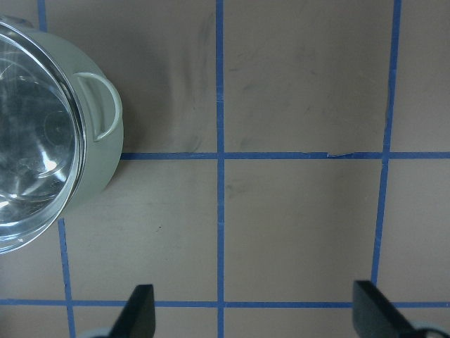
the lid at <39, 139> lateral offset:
left: 0.262 metres
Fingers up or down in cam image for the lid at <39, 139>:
up
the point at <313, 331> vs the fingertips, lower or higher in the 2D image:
lower
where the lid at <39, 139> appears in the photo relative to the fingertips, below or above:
above
